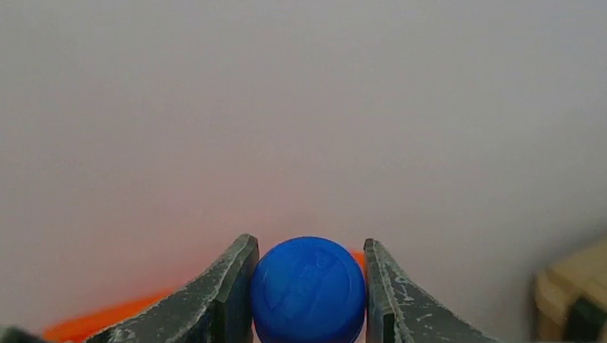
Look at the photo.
Identify whichever of pixel [361, 201] and pixel [528, 279] lies farther from the camera. Answer: Pixel [528, 279]
Is it the case that pixel [160, 342] is closer to the camera than pixel [24, 29]? Write 1 for yes and 0 for no. Answer: 1
What's nearer the camera in this picture, pixel [551, 113] or pixel [282, 180]? Answer: Pixel [282, 180]
Need depth of pixel [269, 207] from the camera. Answer: 46.6 centimeters
Pixel [24, 29] from pixel [361, 201], distance? Answer: 32.6 centimeters
